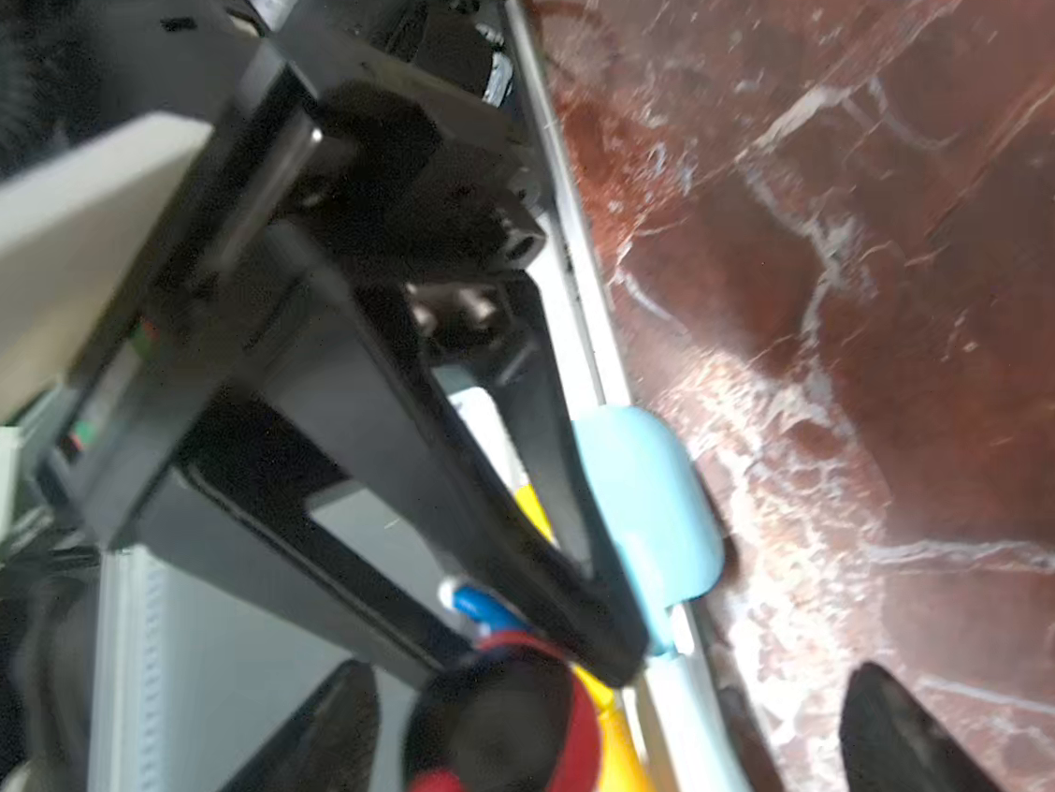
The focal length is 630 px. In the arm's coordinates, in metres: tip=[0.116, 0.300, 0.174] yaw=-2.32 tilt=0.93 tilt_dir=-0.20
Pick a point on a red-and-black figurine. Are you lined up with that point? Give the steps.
Red-and-black figurine: pixel (494, 752)
Spot straight below the gripper: (593, 688)
Offset right in the picture ≈ -0.007 m
Offset up in the picture ≈ -0.005 m
Picture right, in the arm's axes = (cos(yaw), sin(yaw)) = (cos(-2.32), sin(-2.32)) = (-0.681, -0.732)
Picture up, in the arm's axes = (-sin(yaw), cos(yaw)) = (0.732, -0.681)
Move = offset right × picture right + offset up × picture up = -0.007 × (-0.681, -0.732) + (-0.005) × (0.732, -0.681) = (0.001, 0.009) m
New position = tip + move = (0.116, 0.300) + (0.001, 0.009) = (0.117, 0.309) m
Length of the move = √(0.001² + 0.009²) = 0.009 m
Lined up (within 0.02 m)? 0.009 < 0.02, so yes
